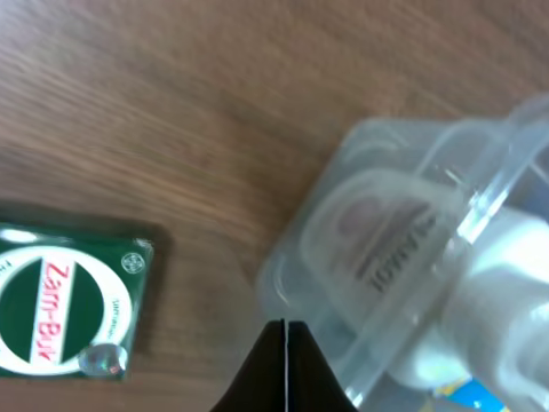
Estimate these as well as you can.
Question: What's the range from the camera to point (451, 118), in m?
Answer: About 0.195 m from the camera.

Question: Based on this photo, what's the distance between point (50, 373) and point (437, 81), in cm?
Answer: Approximately 21.9 cm.

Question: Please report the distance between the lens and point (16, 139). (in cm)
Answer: Somewhere near 14.4 cm.

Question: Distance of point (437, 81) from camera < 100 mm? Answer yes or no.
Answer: No.

